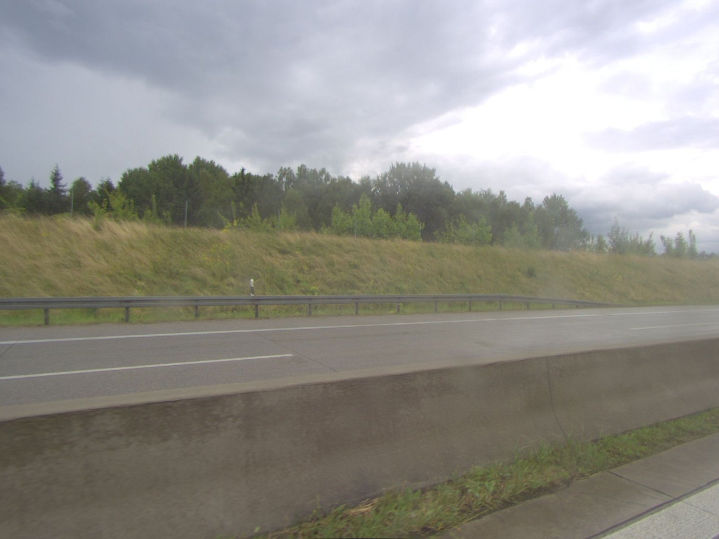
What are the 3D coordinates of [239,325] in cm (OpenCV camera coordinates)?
(-324, 147, 1200)

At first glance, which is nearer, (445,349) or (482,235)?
(445,349)

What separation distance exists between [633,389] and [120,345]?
8828mm

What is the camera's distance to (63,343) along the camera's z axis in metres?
8.84

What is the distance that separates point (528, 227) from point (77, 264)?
34.5 meters

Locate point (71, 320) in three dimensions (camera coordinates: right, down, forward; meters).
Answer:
(-8.25, 1.39, 12.70)

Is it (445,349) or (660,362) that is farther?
(445,349)

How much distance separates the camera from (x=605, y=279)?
111 ft

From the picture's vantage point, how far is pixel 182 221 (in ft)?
73.5

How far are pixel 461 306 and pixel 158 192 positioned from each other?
62.0 metres

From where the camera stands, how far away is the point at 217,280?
1913 cm

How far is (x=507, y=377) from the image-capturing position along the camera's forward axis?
12.0 feet

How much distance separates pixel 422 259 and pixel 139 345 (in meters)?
19.9

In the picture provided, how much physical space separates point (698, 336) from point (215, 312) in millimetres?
13068

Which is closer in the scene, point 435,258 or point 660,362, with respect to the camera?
point 660,362

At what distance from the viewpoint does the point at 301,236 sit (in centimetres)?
2507

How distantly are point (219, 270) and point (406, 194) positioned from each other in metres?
50.2

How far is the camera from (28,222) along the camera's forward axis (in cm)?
1892

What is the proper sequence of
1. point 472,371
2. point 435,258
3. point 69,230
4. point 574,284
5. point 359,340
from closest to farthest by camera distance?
point 472,371, point 359,340, point 69,230, point 435,258, point 574,284

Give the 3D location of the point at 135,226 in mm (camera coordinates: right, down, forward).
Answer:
(-10537, -1941, 20960)

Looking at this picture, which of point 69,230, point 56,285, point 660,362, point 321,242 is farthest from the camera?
point 321,242

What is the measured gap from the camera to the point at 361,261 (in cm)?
2416

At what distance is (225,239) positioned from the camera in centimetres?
2232
